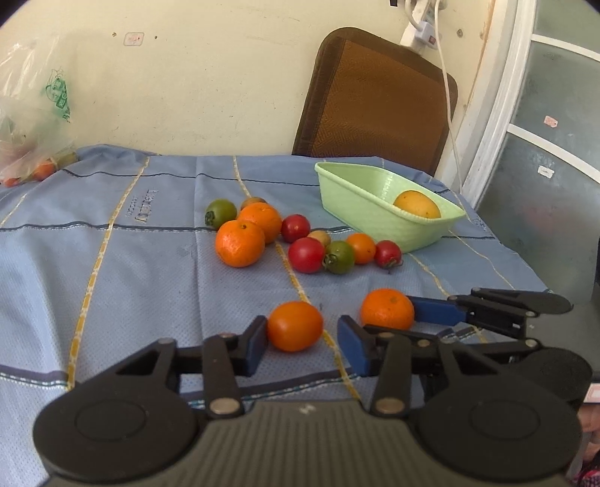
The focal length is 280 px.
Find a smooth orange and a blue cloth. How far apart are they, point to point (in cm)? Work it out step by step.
Smooth orange: at (294, 326), depth ≈ 14.3 cm
Blue cloth: at (150, 270), depth ≈ 18.4 cm
Gap across the image ≈ 11.3 cm
Depth gap = 18.4 - 14.3 = 4.1 cm
Distance = √(gap across the image² + depth gap²) = √(11.3² + 4.1²) = 12.0 cm
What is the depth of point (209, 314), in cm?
16.8
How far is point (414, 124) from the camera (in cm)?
53.5
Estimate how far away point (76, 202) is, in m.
0.228
